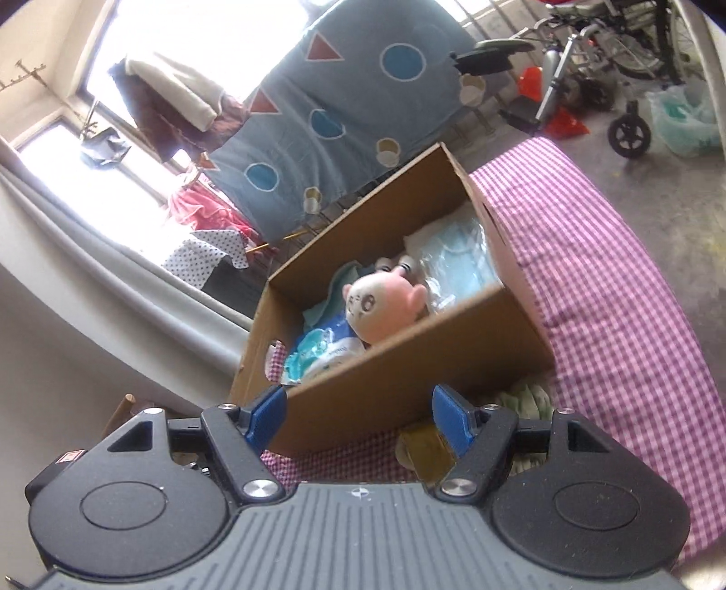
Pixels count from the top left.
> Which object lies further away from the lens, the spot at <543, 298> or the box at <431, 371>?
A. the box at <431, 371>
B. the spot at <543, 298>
B.
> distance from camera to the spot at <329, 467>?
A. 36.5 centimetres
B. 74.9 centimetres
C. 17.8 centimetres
A.
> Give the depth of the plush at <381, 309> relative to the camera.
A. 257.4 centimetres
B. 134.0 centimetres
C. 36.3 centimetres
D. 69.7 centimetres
C.
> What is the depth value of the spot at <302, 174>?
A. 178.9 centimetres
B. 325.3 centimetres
A.
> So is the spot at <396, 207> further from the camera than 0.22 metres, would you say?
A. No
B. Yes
B.
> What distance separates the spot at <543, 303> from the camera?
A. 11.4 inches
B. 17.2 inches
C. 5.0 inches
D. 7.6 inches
A.
